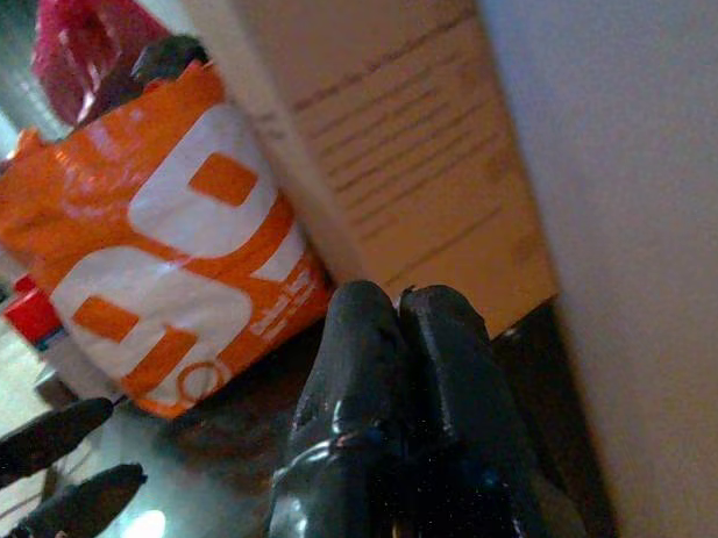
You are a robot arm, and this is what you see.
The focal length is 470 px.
Of the point at x=91, y=346 and the point at x=500, y=87, the camera is closer to the point at x=500, y=87.
Of the point at x=426, y=447 and the point at x=654, y=167, the camera is closer to the point at x=426, y=447.
Of the point at x=69, y=256 and the point at x=327, y=99, the camera is closer to the point at x=327, y=99.
